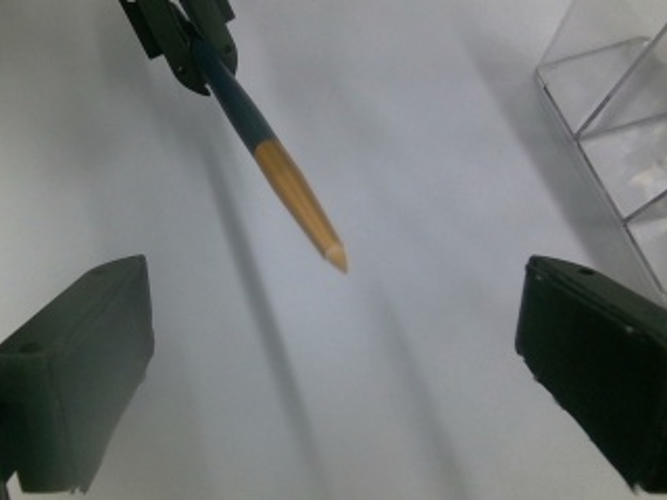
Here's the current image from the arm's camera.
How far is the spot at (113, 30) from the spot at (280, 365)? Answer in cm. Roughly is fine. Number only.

21

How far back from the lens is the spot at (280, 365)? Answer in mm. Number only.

176

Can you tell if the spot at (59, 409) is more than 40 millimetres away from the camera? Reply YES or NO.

YES

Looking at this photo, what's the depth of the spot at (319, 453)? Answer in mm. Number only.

165

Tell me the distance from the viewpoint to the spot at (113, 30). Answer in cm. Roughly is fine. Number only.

24

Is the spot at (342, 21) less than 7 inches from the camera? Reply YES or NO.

NO

